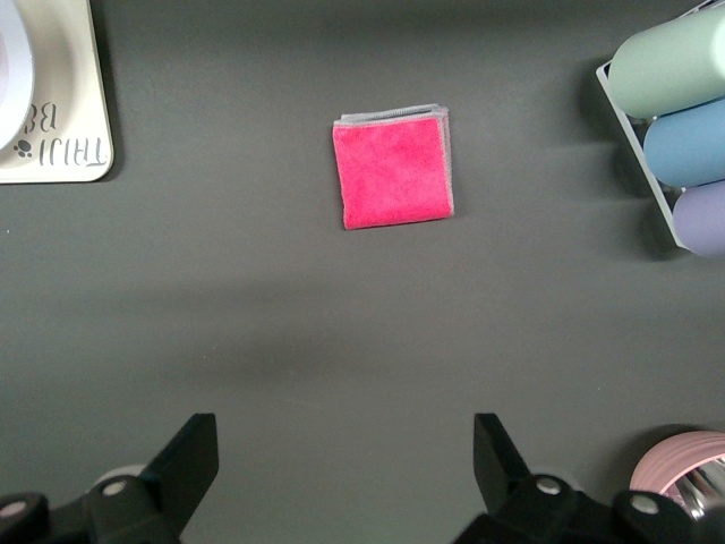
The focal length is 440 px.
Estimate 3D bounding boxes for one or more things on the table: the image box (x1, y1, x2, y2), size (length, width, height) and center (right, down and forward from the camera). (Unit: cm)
pink folded cloth: [333, 104, 453, 229]; [12.0, 11.9, 1.9]; [3.4, -11.3, 47.5] cm

